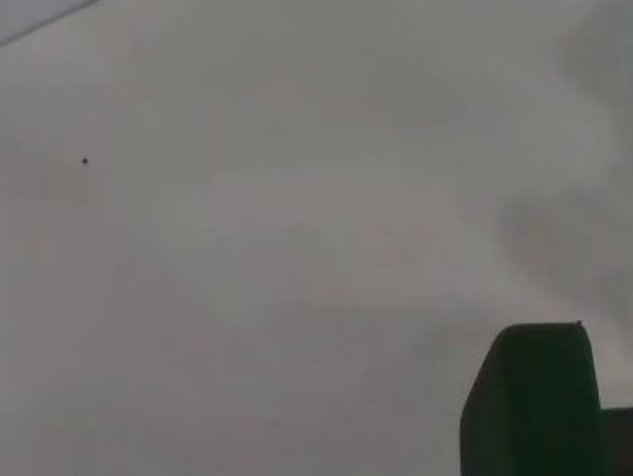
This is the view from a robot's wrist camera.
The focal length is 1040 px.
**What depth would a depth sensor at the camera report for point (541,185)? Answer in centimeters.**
The depth is 41.6 centimeters.

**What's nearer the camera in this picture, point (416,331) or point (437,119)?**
That's point (416,331).

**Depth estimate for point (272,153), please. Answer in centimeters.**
Estimated at 40.7 centimeters.

